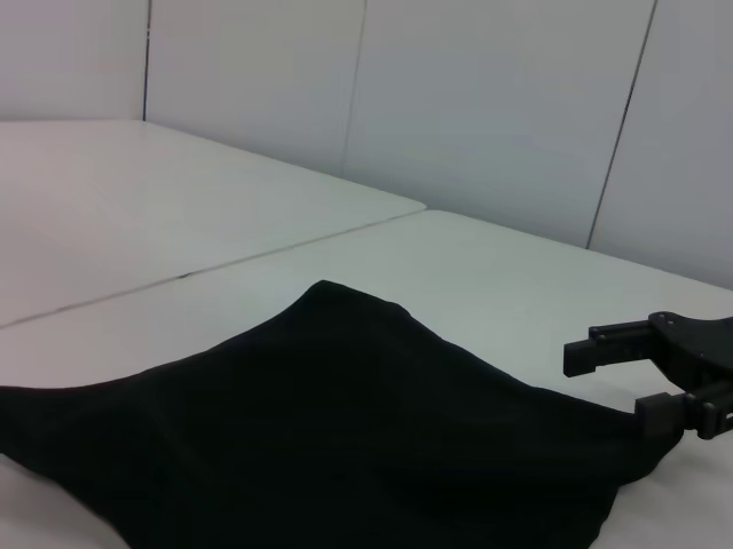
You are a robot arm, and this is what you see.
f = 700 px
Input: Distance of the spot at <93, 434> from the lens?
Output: 337 millimetres
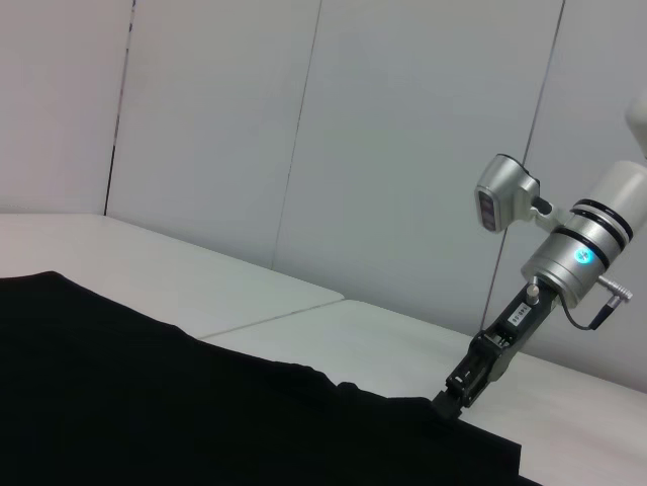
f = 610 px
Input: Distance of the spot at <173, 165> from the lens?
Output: 1123 millimetres
